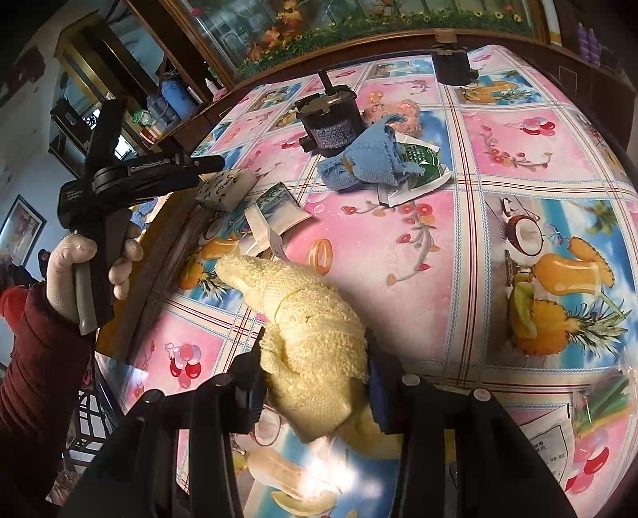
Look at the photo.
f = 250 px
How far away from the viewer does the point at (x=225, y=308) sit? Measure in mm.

Around 193 mm.

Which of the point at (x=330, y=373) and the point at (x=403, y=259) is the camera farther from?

Looks like the point at (x=403, y=259).

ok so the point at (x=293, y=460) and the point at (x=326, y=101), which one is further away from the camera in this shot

The point at (x=326, y=101) lies farther out.

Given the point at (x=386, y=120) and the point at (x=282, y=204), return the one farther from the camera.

Farther: the point at (x=282, y=204)

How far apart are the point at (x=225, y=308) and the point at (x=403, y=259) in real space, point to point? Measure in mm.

It's about 143 mm.

